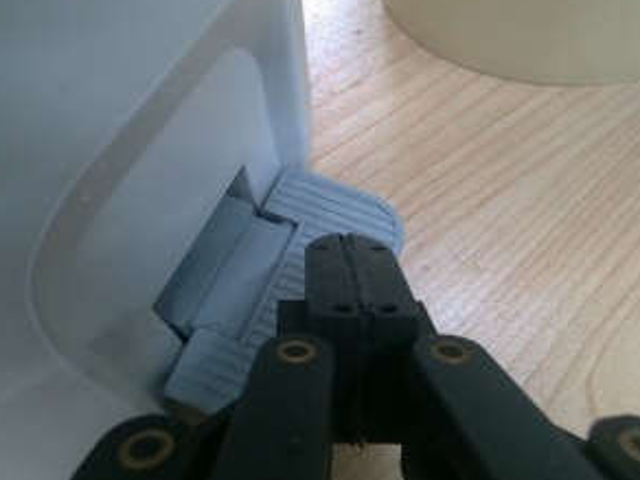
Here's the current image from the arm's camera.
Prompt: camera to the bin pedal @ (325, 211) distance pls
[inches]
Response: 5.1 in

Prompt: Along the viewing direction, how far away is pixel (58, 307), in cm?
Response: 6.1 cm

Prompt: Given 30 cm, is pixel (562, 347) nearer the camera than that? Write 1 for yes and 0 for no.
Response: 1

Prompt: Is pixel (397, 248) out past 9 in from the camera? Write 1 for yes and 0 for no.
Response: 0

